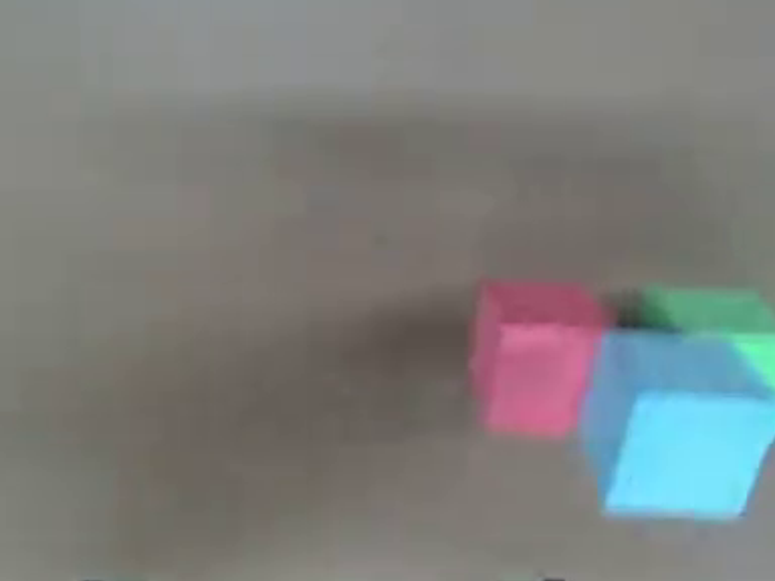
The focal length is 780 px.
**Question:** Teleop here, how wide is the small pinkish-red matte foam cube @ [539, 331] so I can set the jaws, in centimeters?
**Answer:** 6.2 cm

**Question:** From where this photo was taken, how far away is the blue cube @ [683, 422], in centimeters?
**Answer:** 32.2 cm

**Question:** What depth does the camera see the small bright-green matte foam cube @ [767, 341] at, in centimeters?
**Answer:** 37.1 cm

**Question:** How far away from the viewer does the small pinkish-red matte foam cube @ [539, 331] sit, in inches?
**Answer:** 14.6 in

